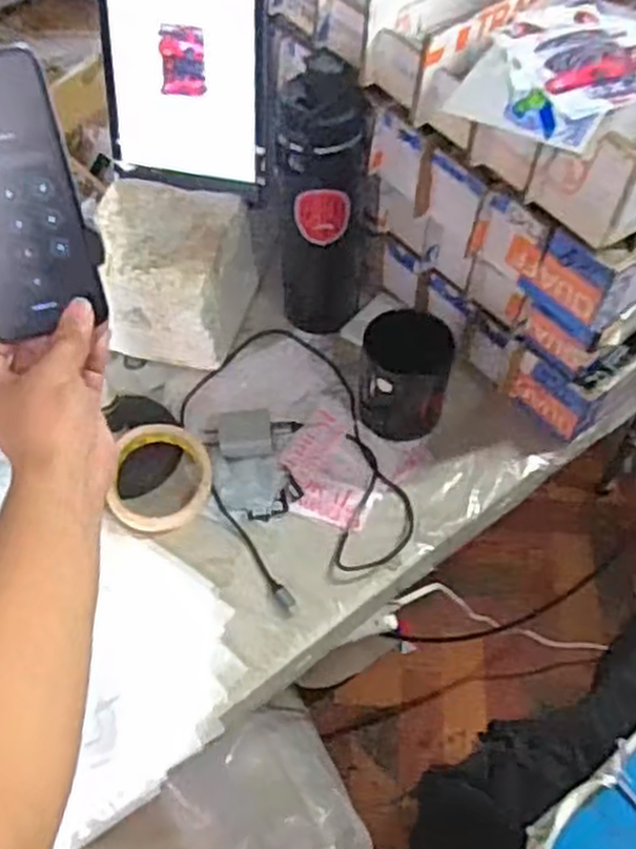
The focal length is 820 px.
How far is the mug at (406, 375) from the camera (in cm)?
75.0
